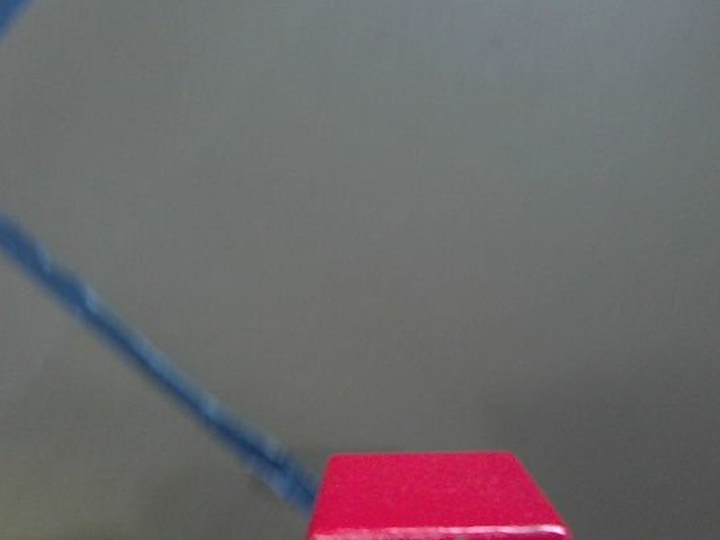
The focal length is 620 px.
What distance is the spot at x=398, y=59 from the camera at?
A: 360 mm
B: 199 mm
B: 199 mm
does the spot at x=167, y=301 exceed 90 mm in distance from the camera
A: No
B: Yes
B: Yes
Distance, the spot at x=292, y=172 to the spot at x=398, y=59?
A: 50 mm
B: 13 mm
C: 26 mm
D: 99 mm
A: 50 mm
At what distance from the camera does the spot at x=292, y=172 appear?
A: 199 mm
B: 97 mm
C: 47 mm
A: 199 mm
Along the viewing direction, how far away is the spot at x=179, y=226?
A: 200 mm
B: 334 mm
A: 200 mm
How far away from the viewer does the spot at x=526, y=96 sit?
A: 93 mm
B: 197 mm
B: 197 mm
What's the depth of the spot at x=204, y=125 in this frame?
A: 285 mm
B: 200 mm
B: 200 mm
